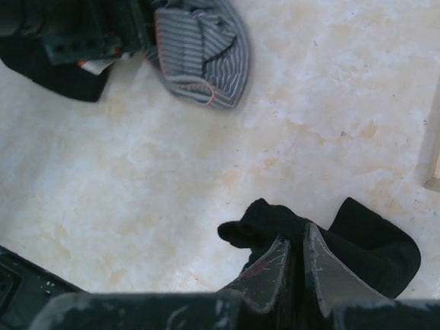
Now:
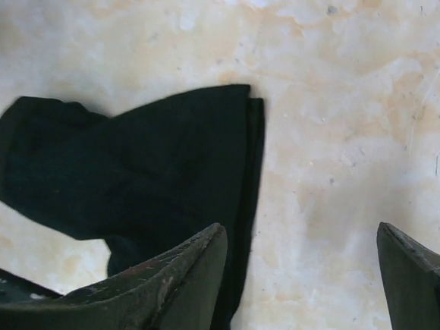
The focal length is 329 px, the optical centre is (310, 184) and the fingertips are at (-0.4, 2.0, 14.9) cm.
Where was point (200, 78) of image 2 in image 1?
[251, 159]
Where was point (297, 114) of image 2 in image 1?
[312, 191]
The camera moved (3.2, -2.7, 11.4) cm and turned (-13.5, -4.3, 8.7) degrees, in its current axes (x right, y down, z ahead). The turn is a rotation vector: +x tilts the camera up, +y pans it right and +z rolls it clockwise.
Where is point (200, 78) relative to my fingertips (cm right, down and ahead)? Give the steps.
In image 1: (251, 159)
Lens distortion: small
Corrected for the turn = (251, 159) rotated by (13.5, 4.3, -8.7) degrees = (265, 87)
Disparity in x = 265 - 200 = 65 px
Pixels from centre = 265 - 310 = -45 px
Depth = (focal length * move right - pixels from centre * move ahead) / disparity = (329 * 3.2 - (-45) * 11.4) / 65 = (1052.8 - (-513)) / 65 = 1565.8 / 65 = 24.1 cm
Right of the camera = (x - centre x) * depth / focal length = (200 - 310) * 24.1 / 329 = -8.1 cm
Down from the camera = (y - centre y) * depth / focal length = (78 - 184) * 24.1 / 329 = -7.8 cm
From the fingertips = (right, down, depth) - fingertips = (-8.1, -7.8, 24.1) - (-0.4, 2.0, 14.9) = (-7.7, -9.8, 9.2) cm
Is that point where the fingertips would close? no
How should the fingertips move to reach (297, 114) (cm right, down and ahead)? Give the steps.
In image 1: (312, 191)
Lens distortion: small
Corrected for the turn = (312, 191) rotated by (13.5, 4.3, -8.7) degrees = (332, 110)
Disparity in x = 332 - 297 = 35 px
Pixels from centre = 332 - 310 = 22 px
Depth = (focal length * move right - pixels from centre * move ahead) / disparity = (329 * 3.2 - 22 * 11.4) / 35 = (1052.8 - 250.8) / 35 = 802 / 35 = 22.9 cm
Right of the camera = (x - centre x) * depth / focal length = (297 - 310) * 22.9 / 329 = -0.9 cm
Down from the camera = (y - centre y) * depth / focal length = (114 - 184) * 22.9 / 329 = -4.9 cm
From the fingertips = (right, down, depth) - fingertips = (-0.9, -4.9, 22.9) - (-0.4, 2.0, 14.9) = (-0.5, -6.9, 8.0) cm
Is that point where the fingertips would close? no
